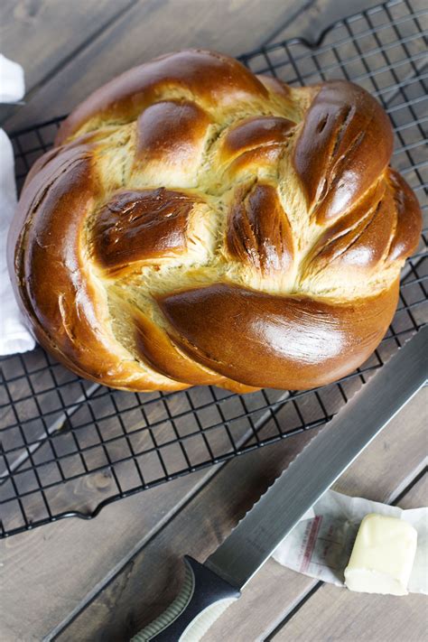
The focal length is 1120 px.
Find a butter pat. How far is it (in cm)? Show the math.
Position in the image: (382, 556)
Edge pixels: (368, 592), (395, 517)
Size in the image = sqrt((395 - 368)**2 + (592 - 517)**2) = 80 px
Actual size ~ 5.2 cm
Depth = focal length * actual size / size in the image = 1120 * 5.2 / 80 = 72.8 cm
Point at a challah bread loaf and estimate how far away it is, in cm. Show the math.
Position in the image: (215, 231)
Edge pixels: (13, 249), (417, 209)
Size in the image = sqrt((417 - 13)**2 + (249 - 209)**2) = 406 px
Actual size ~ 23.3 cm
Depth = focal length * actual size / size in the image = 1120 * 23.3 / 406 = 64.3 cm
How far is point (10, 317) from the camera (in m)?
0.726
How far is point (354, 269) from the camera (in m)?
0.637
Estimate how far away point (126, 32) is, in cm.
80.0
